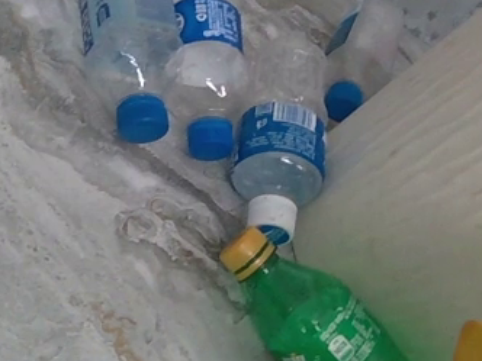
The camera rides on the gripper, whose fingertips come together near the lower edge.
Measure the sideways offset of the green bottle from the jaws. Measure in inches. No need to be exact. Just the number. Count right as positive.
+4
Where does the barcode at (291, 113) sit laterally compared with the fingertips? Measure in inches. No need to be exact. Just the number. Use signs: + is right.
+3
In gripper-forward terms, how far away is the green bottle from the tips? Measure in inches. No need to be exact. Just the number.
7
Would the gripper still be short of the barcode at (291, 113) after advancing 5 inches in the direction it points? Yes or no?
Yes
